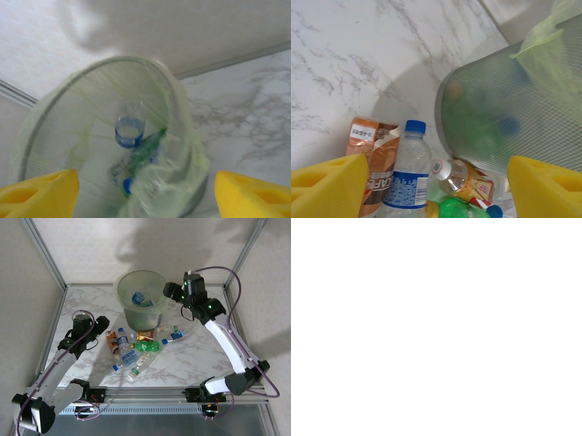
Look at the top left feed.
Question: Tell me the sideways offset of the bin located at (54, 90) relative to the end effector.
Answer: Looks like 167 millimeters left.

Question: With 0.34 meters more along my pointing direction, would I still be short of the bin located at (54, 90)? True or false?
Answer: False.

